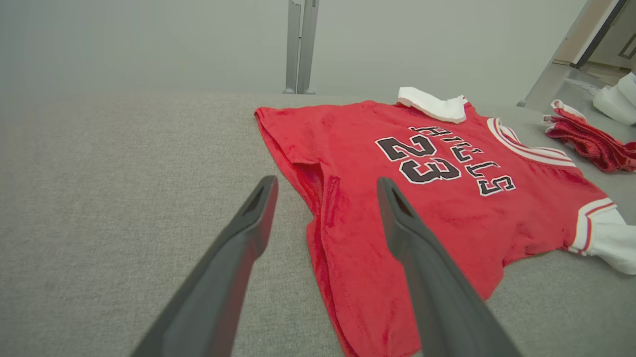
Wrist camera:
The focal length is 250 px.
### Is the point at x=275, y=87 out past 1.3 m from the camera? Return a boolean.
False

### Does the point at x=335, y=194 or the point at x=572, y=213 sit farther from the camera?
point at x=572, y=213

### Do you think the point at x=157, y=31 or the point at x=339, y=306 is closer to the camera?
point at x=339, y=306

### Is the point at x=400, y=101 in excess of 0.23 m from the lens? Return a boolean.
True

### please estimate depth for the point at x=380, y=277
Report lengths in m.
0.207

